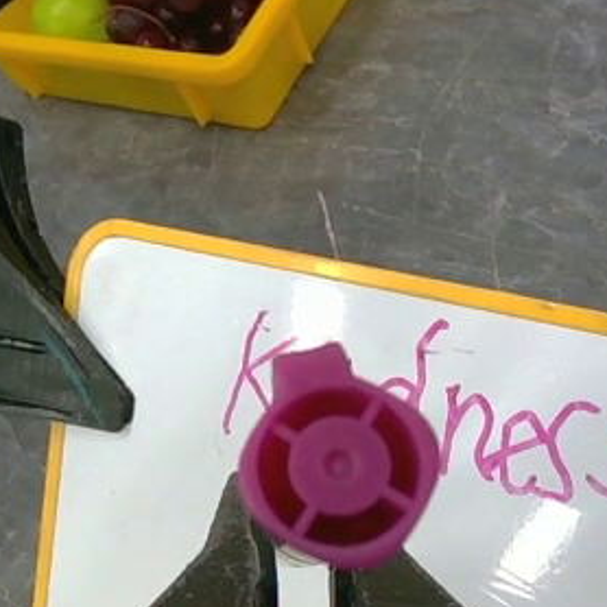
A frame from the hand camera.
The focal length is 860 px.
Is the magenta end cap nearer the camera than the writing @ column 516, row 453, or is it the reverse?
Answer: the magenta end cap
What would you say the width of the magenta end cap is?
Answer: about 1.7 centimeters
